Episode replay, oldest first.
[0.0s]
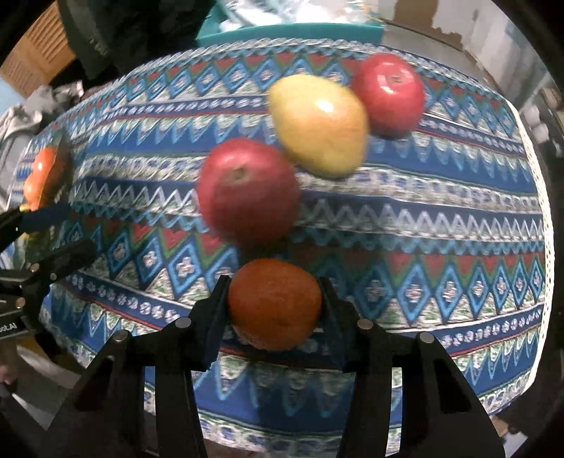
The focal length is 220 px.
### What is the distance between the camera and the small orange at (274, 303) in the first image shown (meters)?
0.090 metres.

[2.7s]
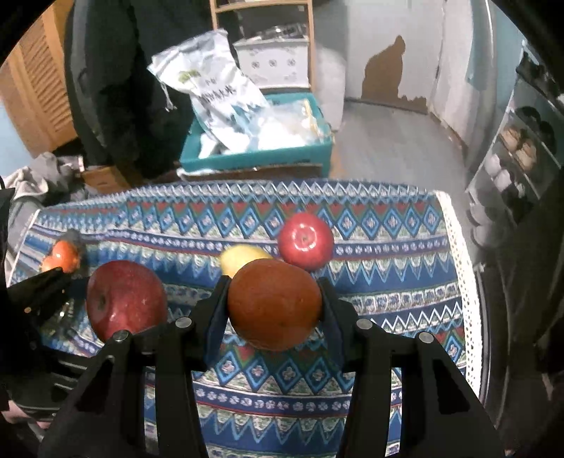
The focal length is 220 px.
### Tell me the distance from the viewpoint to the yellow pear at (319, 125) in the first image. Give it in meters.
0.116 metres.

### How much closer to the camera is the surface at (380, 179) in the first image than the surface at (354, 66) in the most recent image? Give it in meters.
0.905 metres.

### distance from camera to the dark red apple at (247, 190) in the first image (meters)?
0.110 metres.

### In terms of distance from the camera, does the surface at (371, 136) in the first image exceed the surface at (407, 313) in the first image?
Yep.

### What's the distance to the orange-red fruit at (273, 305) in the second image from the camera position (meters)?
0.087 metres.

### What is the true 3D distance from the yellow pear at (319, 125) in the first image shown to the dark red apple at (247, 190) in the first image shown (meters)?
0.058 metres.

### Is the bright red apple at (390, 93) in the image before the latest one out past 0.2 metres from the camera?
Nope.

